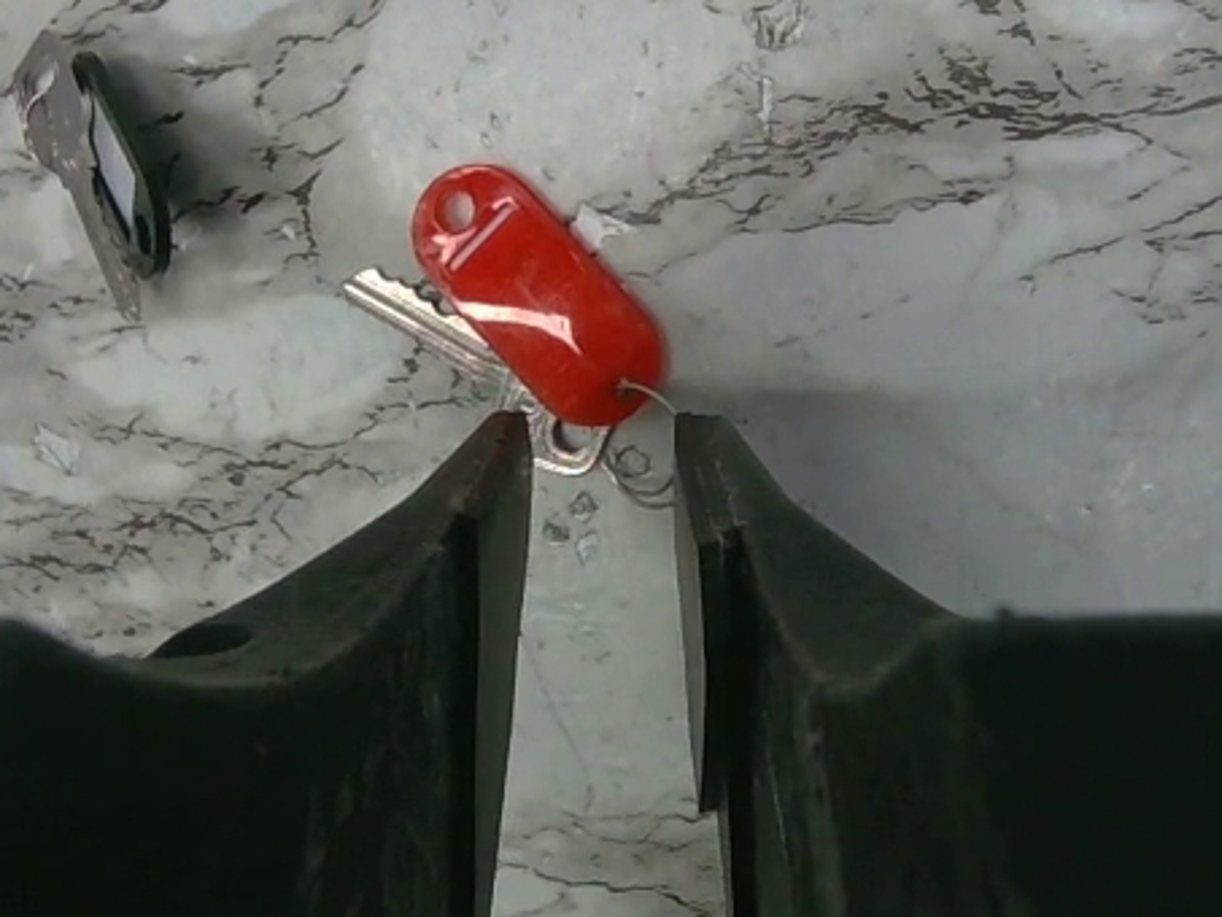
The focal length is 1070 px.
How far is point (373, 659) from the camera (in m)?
0.07
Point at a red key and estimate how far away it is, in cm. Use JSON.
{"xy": [557, 316], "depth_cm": 16.5}
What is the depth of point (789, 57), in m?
0.15
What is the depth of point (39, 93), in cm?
19.6
